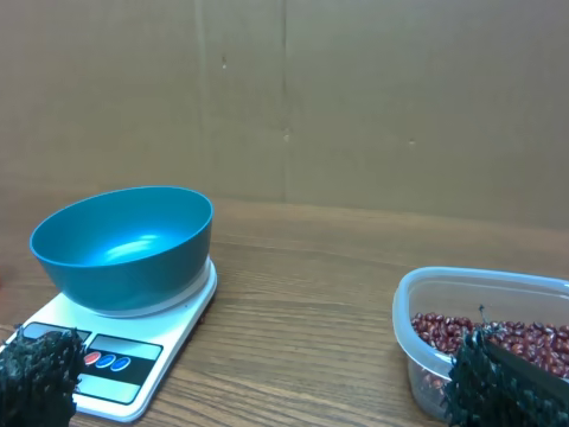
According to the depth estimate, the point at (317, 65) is 56 centimeters from the camera.
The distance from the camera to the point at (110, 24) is 61 centimeters.
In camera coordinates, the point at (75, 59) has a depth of 65 centimeters.
